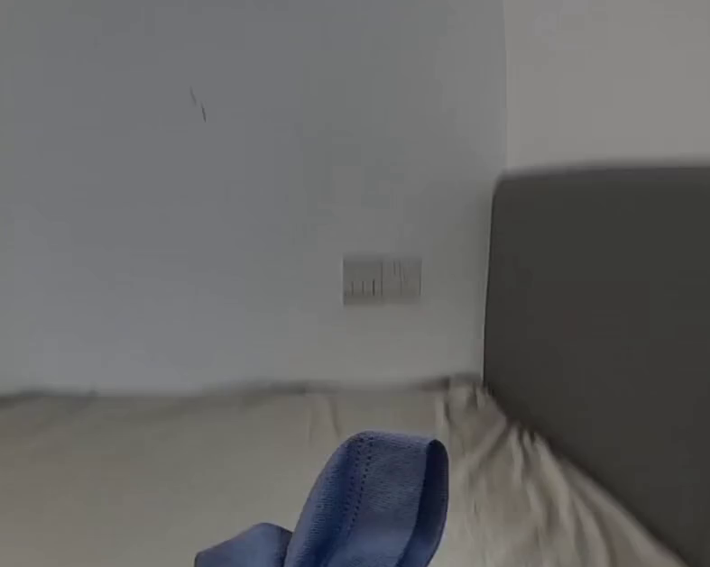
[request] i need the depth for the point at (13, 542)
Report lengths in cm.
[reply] About 51.7 cm.
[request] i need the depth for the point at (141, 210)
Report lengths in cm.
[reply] About 105.3 cm.
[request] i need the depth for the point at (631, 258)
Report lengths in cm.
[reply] About 65.3 cm.
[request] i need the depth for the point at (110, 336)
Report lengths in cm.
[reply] About 107.8 cm.
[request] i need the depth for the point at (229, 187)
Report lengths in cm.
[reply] About 108.0 cm.
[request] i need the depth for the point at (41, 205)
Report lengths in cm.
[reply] About 101.0 cm.
